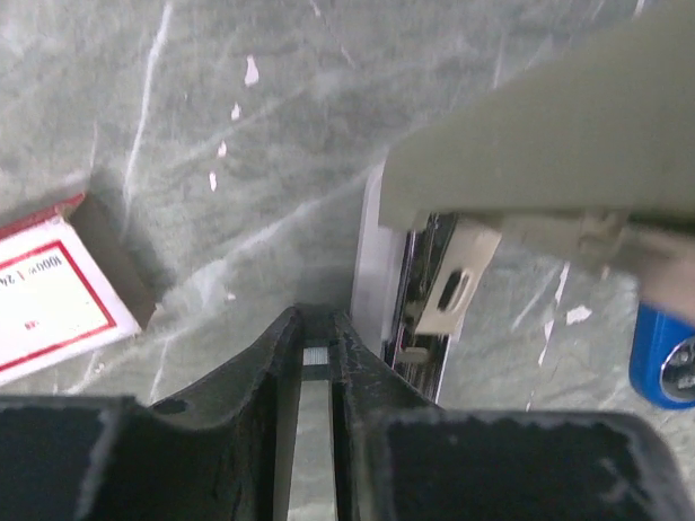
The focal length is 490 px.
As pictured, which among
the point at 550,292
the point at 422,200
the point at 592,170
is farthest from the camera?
the point at 550,292

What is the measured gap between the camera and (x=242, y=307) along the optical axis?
14.9 cm

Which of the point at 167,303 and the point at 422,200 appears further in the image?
the point at 167,303

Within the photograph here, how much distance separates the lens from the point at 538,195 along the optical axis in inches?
2.12

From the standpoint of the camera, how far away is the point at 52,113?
0.396 ft

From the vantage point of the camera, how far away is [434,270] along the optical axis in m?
0.107

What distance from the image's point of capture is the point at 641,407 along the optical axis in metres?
0.187

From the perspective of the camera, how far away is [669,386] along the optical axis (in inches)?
6.74

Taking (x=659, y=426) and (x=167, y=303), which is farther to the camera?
(x=659, y=426)

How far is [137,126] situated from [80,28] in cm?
2.5

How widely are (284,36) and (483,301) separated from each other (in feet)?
0.325

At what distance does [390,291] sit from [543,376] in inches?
3.12

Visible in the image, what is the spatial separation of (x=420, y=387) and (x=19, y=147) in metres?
0.123

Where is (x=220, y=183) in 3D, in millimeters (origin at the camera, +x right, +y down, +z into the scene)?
(-35, -21, 133)

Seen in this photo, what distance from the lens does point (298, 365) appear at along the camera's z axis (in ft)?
0.448

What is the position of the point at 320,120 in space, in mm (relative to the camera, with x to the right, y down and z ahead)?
(-7, -38, 130)

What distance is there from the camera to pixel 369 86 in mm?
128

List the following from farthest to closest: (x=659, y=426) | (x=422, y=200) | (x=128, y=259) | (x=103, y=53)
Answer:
(x=659, y=426) > (x=128, y=259) > (x=103, y=53) > (x=422, y=200)

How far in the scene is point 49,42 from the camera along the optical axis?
114mm

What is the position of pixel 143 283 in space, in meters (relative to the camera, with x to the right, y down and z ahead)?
(-0.060, 0.007, 0.141)

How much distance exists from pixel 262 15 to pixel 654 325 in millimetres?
155

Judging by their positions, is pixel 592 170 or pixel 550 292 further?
pixel 550 292

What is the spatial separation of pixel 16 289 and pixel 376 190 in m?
0.097
